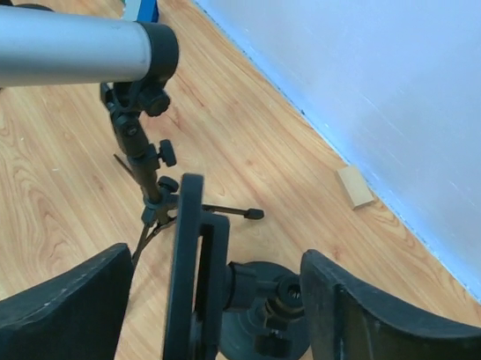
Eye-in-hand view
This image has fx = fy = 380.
Q: How far in the gripper's pointing direction does the tripod seen at (130, 99) lie beyond the fingertips?
A: 11.0 cm in the pointing direction.
Q: Estimate how far the tripod seen at (130, 99) sits to the left or right of the gripper tips.
A: Estimate: 5.3 cm to the left.
